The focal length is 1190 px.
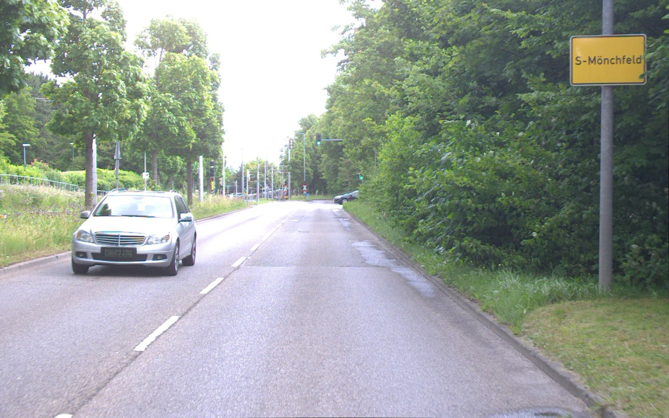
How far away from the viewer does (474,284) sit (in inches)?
645

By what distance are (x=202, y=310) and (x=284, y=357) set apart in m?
4.23

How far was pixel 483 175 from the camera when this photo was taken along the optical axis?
1676 cm

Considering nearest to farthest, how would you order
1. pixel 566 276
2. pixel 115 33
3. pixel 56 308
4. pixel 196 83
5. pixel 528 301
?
pixel 528 301 → pixel 56 308 → pixel 566 276 → pixel 115 33 → pixel 196 83

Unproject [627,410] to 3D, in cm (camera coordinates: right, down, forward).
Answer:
(192, 133, 775)

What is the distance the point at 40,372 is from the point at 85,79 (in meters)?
25.1

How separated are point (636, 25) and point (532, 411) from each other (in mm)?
9580

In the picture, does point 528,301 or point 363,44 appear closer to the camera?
point 528,301

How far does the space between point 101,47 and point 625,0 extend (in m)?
20.7

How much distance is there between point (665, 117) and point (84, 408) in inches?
439

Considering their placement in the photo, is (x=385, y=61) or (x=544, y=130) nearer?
(x=544, y=130)

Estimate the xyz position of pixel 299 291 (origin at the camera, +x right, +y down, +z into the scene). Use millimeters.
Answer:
(-490, 1282, 17893)

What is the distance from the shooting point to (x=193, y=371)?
32.5 ft

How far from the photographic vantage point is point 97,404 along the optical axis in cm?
848

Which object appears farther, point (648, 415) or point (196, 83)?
point (196, 83)

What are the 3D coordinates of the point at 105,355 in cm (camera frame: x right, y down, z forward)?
(-203, 134, 1071)

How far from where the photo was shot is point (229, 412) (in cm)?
821

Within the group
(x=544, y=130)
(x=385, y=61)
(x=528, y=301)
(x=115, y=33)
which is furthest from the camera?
(x=385, y=61)

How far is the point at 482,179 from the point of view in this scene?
55.4ft

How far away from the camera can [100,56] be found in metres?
33.7

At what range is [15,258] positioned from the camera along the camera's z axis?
2124cm

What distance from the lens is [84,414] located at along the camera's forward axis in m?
8.02

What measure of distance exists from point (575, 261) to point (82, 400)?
9.41m
